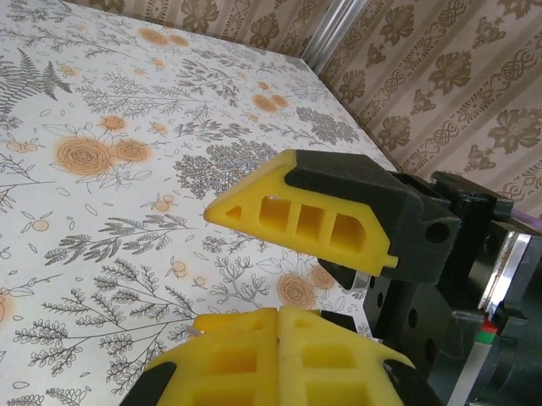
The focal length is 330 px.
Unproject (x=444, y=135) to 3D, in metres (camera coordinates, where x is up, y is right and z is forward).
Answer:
(0.118, 0.295, 0.568)

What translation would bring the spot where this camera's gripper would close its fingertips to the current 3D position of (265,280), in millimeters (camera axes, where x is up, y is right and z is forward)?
(-34, -9, 198)

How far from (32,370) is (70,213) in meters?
0.108

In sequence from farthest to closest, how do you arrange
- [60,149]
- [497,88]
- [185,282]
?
[497,88] → [60,149] → [185,282]

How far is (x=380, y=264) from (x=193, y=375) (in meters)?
0.056

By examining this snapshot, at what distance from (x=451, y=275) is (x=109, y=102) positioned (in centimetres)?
34.7

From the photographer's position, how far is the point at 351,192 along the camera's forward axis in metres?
0.090

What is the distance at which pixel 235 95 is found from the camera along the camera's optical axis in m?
0.472

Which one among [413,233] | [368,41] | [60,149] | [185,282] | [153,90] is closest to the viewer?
[413,233]

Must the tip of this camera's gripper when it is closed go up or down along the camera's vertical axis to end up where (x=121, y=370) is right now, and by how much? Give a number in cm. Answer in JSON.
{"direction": "down", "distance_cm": 6.7}

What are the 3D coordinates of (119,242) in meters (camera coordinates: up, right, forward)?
(-0.029, -0.116, 0.248)

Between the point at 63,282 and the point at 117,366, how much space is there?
0.065 meters

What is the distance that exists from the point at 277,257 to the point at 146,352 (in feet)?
0.467

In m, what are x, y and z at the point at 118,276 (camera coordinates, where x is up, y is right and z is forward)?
(-0.051, -0.109, 0.232)

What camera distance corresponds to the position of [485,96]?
0.515m

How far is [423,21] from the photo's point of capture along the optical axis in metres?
0.572

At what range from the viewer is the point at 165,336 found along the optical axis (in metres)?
0.221

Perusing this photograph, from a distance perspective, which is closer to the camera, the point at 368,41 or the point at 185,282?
the point at 185,282

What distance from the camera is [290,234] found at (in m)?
0.098

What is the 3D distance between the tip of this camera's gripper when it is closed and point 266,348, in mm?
24

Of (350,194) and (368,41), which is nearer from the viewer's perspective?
(350,194)

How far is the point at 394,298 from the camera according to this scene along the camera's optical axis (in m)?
0.134

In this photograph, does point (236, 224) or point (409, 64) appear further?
point (409, 64)

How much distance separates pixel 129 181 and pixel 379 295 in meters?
0.233

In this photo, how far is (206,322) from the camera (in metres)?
0.137

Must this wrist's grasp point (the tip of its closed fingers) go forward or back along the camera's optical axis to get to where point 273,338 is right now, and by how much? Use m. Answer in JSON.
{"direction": "back", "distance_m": 0.021}

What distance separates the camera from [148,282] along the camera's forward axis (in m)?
0.239
